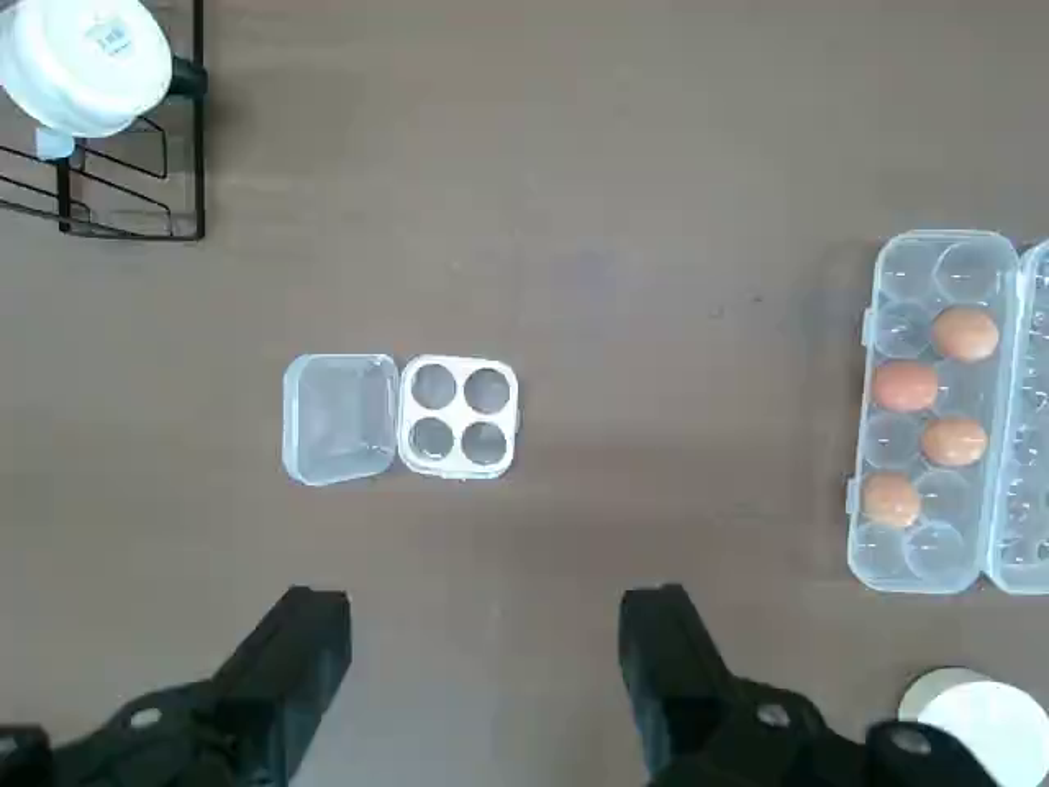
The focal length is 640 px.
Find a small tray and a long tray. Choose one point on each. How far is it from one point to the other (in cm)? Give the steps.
Small tray: at (461, 418), depth ≈ 55.1 cm
Long tray: at (921, 412), depth ≈ 53.3 cm
Gap across the image ≈ 39.2 cm
Depth gap = 55.1 − 53.3 = 1.8 cm
Straight-line distance = √(gap across the image² + depth gap²) = √(39.2² + 1.8²) = 39.2 cm
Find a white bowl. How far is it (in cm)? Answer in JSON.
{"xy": [984, 722], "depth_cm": 53.8}
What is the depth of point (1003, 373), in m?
0.520
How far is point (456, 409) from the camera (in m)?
0.550
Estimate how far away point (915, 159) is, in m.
0.533
